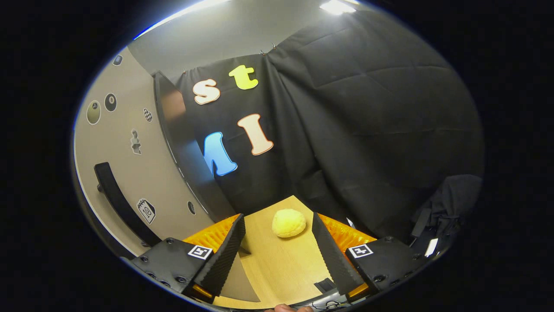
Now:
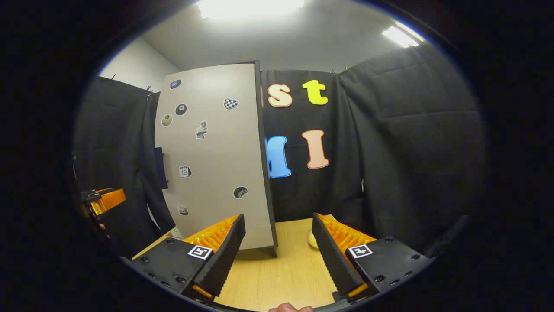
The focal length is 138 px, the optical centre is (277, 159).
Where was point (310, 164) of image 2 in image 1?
[254, 151]
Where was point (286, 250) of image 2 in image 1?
[257, 243]
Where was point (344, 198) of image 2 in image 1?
[302, 175]
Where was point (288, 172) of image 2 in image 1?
[234, 166]
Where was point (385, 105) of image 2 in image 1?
[320, 72]
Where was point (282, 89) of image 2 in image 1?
[207, 84]
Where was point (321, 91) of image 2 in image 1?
[249, 74]
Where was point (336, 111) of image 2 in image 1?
[270, 89]
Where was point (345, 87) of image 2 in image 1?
[275, 64]
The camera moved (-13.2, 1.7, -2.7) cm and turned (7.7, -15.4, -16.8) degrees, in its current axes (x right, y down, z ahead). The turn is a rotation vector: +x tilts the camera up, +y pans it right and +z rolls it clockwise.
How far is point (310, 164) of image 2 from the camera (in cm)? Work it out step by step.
In image 1: (254, 151)
Lens distortion: small
Without the rotation = (254, 151) rotated by (-7.7, 15.4, 16.8) degrees = (291, 169)
Parallax in x = 291 - 310 = -19 px
Pixels from centre = 291 - 277 = 14 px
Depth = (focal length × move right - pixels from centre × move ahead) / parallax = (138 × (-13.2) - 14 × (-2.7)) / (-19) = (-1821.6 - (-37.8)) / (-19) = -1783.8 / (-19) = 93.9 cm
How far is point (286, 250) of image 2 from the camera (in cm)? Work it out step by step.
In image 1: (257, 243)
Lens distortion: too large to triangulate
Depth ≈ 54.3 cm
